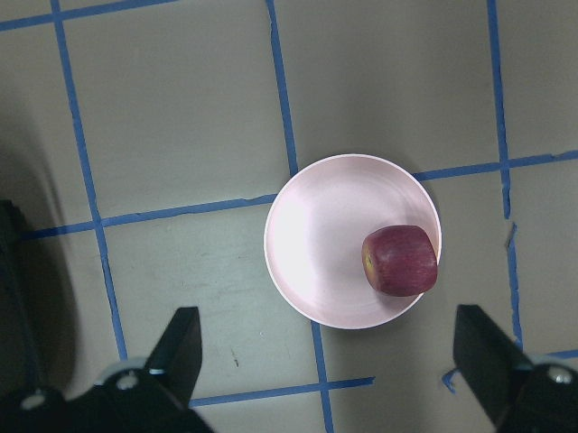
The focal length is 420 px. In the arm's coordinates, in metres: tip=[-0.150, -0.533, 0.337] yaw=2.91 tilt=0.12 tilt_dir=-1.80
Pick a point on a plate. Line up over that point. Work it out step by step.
Plate: at (316, 244)
Spot straight below the gripper: (313, 222)
Error right in the picture ≈ 0.003 m
Error up in the picture ≈ -0.026 m
Picture right, in the arm's axes = (cos(yaw), sin(yaw)) = (cos(2.91), sin(2.91)) = (-0.973, 0.230)
Picture up, in the arm's axes = (-sin(yaw), cos(yaw)) = (-0.230, -0.973)
Move = error right · picture right + error up · picture up = 0.003 · (-0.973, 0.230) + (-0.026) · (-0.230, -0.973) = (0.003, 0.026) m
Target = tip + move = (-0.150, -0.533) + (0.003, 0.026) = (-0.147, -0.507) m
Distance to move = √(0.003² + 0.026²) = 0.026 m
Lined up before the move (within 0.02 m)? 0.026 ≥ 0.02, so no
